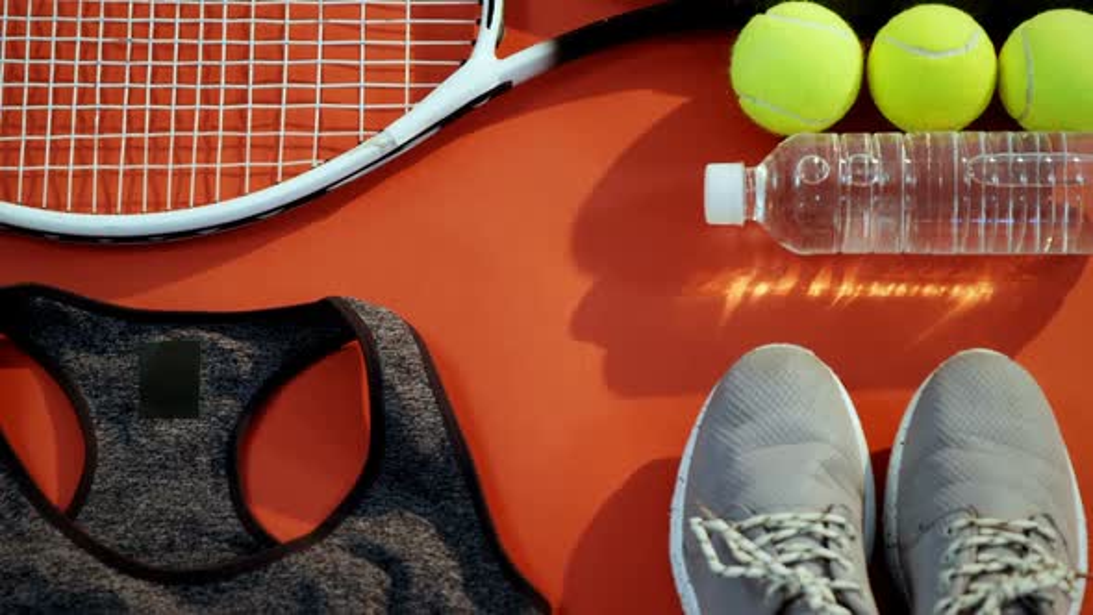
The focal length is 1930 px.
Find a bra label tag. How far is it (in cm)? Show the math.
Position in the image: (171, 378)
Edges: (167, 417), (175, 339)
Size in pixels = √((175 - 167)² + (417 - 339)²) = 78 px
Real size ≈ 4.3 cm
Distance from the camera = focal length · real size / size in pixels = 1930 · 4.3 / 78 = 106.4 cm
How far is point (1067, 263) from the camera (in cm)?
106.0
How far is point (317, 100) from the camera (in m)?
1.088
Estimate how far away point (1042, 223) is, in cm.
105.2
